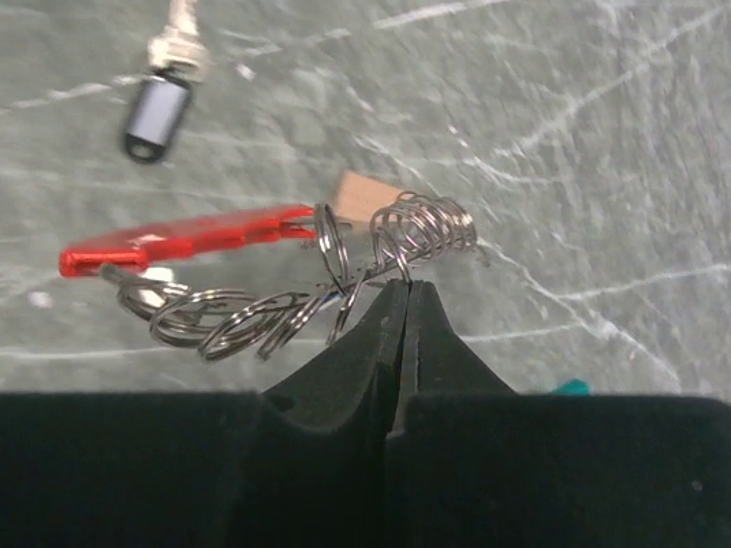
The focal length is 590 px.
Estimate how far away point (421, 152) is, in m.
0.35
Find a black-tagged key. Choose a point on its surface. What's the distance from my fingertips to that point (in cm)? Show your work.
Where the fingertips would meet: pixel (408, 291), depth ≈ 14.9 cm
Black-tagged key: pixel (161, 103), depth ≈ 28.2 cm
Forward = object depth - fingertip depth = 28.2 - 14.9 = 13.3 cm
Right of the fingertips ≈ -12.3 cm
Down from the fingertips ≈ -7.3 cm
Distance = sqrt(forward^2 + right^2 + down^2) = sqrt(13.3^2 + (-12.3)^2 + (-7.3)^2) = 19.5 cm
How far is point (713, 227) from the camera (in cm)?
45.4
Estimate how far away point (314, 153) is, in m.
0.32
